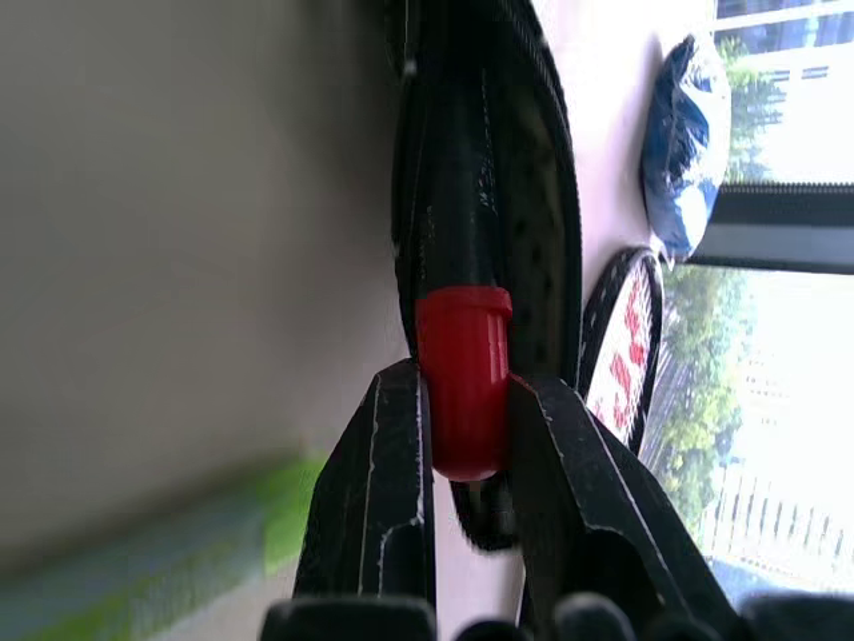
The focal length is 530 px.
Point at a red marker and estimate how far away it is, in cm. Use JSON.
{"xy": [462, 361], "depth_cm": 9.2}
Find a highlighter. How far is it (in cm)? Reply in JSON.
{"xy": [159, 560], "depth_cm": 11.1}
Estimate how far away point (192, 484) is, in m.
0.116
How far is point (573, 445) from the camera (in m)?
0.070
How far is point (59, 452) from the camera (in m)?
0.095
